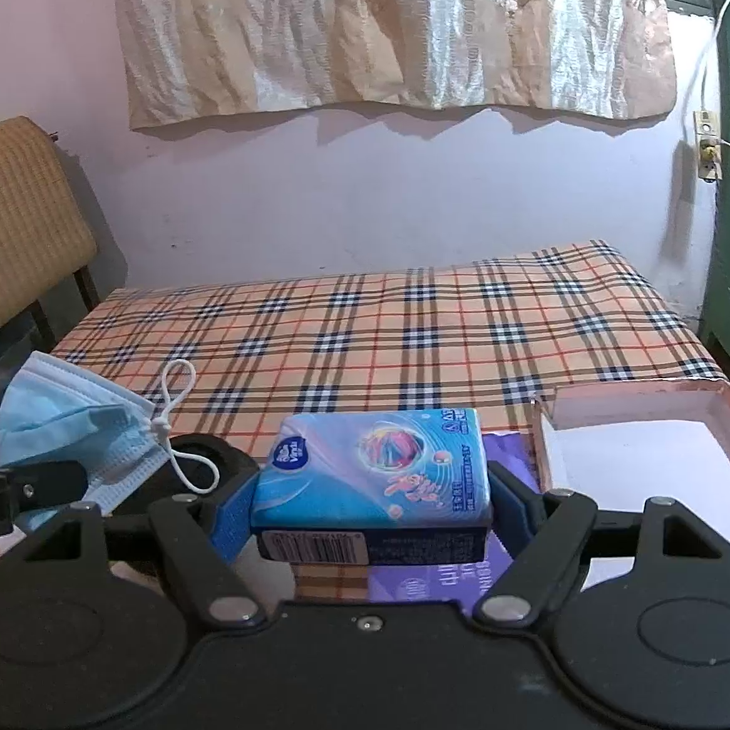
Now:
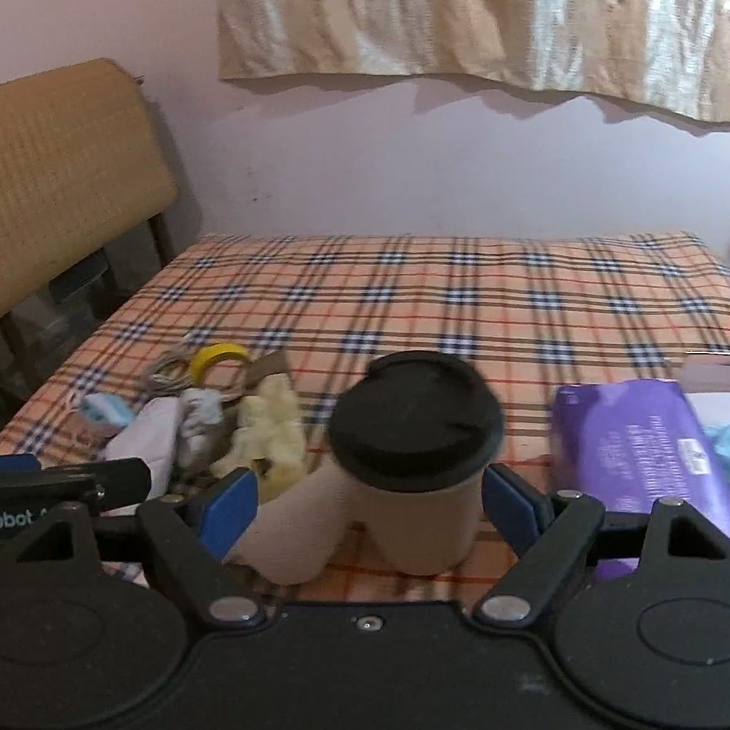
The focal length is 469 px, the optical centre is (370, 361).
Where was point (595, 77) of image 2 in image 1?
[498, 87]
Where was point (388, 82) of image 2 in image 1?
[289, 117]
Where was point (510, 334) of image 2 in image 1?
[374, 379]
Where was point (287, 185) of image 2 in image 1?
[202, 229]
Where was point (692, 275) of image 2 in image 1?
[594, 289]
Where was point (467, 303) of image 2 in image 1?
[336, 349]
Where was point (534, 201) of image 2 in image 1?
[447, 222]
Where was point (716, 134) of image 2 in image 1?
[634, 131]
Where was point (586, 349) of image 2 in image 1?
[453, 389]
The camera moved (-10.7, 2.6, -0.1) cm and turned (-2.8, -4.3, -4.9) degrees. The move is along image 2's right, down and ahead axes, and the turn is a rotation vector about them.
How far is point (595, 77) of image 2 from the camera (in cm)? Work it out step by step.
Same point in image 1: (498, 87)
Lens distortion: too large to triangulate
Estimated depth ≈ 80.2 cm
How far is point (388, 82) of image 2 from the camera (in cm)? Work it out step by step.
Same point in image 1: (289, 117)
Lens distortion: too large to triangulate
Estimated depth ≈ 94.1 cm
